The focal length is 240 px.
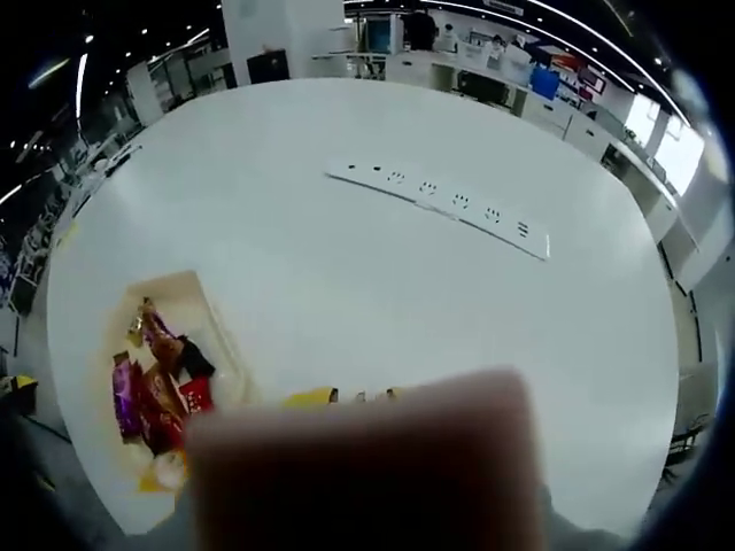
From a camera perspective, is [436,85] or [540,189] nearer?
[540,189]

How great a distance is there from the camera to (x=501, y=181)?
29.3 cm

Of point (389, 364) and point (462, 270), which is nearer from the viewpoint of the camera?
point (389, 364)

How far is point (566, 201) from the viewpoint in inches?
11.13

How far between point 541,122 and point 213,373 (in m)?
2.19

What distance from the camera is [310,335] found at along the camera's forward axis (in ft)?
0.60

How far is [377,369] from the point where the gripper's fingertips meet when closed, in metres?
0.04

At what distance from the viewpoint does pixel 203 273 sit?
0.21 meters

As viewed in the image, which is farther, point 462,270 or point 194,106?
point 194,106

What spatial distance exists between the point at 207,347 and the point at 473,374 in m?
0.21

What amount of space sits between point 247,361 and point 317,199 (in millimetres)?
189

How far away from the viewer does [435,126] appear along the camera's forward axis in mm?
390

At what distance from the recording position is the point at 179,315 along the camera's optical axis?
0.587ft

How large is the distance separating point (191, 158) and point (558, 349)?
2.192ft

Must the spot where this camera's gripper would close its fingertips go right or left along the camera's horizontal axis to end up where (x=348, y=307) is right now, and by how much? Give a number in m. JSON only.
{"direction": "left", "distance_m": 0.025}

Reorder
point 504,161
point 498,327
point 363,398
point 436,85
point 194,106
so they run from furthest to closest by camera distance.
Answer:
1. point 436,85
2. point 194,106
3. point 504,161
4. point 498,327
5. point 363,398

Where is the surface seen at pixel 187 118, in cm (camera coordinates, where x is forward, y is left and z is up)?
(61.5, 71.5, 64.6)

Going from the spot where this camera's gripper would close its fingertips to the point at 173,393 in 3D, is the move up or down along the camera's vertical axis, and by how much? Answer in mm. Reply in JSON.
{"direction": "down", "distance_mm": 36}

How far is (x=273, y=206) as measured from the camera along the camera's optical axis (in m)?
0.26

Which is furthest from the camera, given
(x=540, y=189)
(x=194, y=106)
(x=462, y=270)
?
(x=194, y=106)

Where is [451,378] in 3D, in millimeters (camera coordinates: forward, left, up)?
(160, -63, -72)

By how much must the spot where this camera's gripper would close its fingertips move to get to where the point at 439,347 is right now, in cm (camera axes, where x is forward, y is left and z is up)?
(4.8, -4.5, 0.3)

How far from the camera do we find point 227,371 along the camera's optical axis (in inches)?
6.09

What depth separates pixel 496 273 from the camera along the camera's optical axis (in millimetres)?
210

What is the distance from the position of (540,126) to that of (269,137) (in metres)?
1.95

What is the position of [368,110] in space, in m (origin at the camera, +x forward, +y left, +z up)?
(0.436, -0.005, 0.365)

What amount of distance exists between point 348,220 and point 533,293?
0.663 ft
